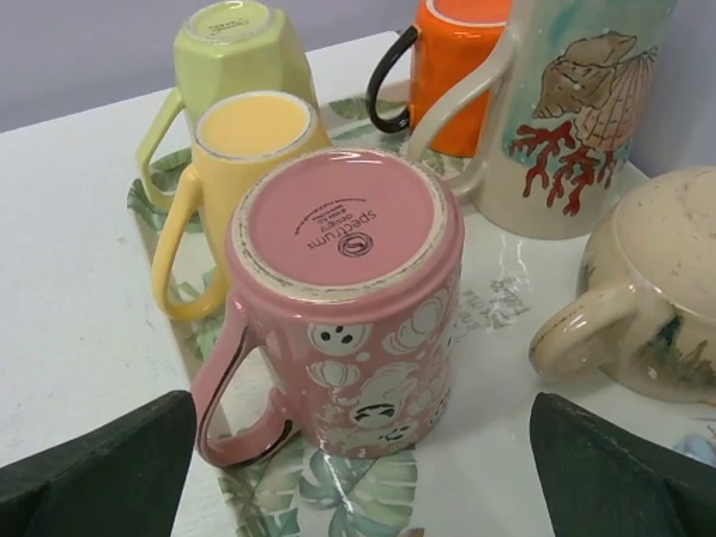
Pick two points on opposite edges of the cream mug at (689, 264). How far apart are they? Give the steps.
True span ≈ 10.7 cm
Endpoints: (666, 400), (706, 168)
Span in pixels = √((706 - 666)² + (400 - 168)²) = 235 px
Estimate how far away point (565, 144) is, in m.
0.293
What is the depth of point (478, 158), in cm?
33.2
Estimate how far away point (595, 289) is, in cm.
23.8
